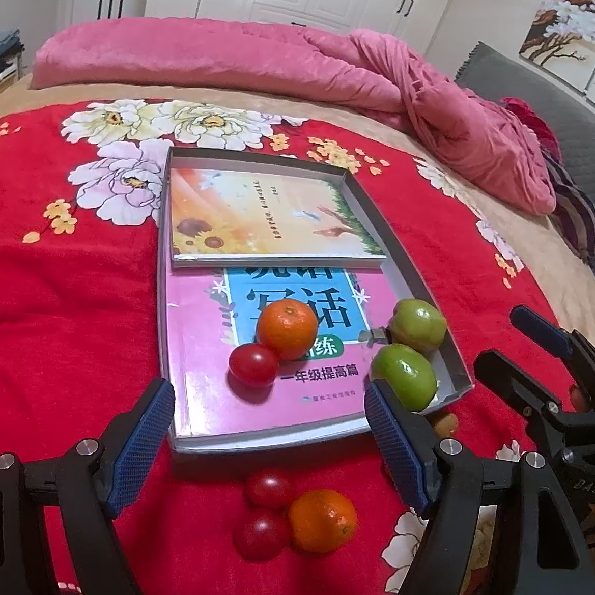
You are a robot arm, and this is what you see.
Could a parallel gripper set to 0.65 inches close around the red tomato at pixel [252, 364]? Yes or no?
no
Depth-wise, which is further back, the pink quilt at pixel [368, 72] or the red tomato at pixel [252, 364]?
pink quilt
I want to know how far the orange at pixel [322, 517] is from the pink quilt at pixel [368, 72]. (in inches)
34.9
